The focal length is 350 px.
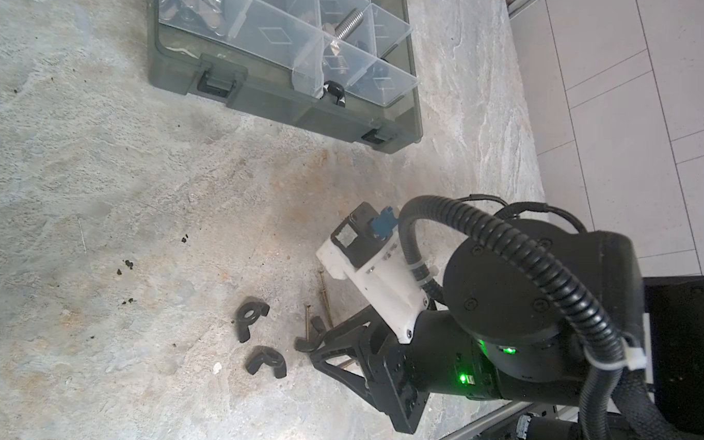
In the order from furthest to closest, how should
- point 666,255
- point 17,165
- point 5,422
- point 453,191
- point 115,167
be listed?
point 666,255, point 453,191, point 115,167, point 17,165, point 5,422

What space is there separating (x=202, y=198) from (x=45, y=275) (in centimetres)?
12.5

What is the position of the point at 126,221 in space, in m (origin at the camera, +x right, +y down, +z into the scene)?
(-0.172, 0.000, 0.243)

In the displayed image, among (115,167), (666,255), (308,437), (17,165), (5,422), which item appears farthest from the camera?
(666,255)

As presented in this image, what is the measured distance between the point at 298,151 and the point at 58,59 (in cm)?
21.1

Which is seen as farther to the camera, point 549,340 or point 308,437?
point 308,437

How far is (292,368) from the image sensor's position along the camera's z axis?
0.303m

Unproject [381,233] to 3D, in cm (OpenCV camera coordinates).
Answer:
(1.8, 1.1, 25.2)

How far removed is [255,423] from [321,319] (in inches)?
4.33

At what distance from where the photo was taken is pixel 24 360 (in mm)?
179

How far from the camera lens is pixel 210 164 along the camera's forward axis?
302 mm

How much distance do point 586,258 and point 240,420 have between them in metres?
0.254

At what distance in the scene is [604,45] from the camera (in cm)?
79.1

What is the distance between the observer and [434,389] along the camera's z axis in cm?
25.7

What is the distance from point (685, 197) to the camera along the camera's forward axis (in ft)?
2.258

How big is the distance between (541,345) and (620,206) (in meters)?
0.701

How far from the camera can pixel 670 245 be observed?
2.272 ft

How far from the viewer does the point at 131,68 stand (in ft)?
0.910

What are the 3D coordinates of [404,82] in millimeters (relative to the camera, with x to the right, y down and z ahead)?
(57, -149, 454)

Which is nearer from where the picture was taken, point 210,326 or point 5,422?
point 5,422

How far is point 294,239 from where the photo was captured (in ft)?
1.120

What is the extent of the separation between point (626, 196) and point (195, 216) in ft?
2.555

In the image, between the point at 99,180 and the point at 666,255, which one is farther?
the point at 666,255
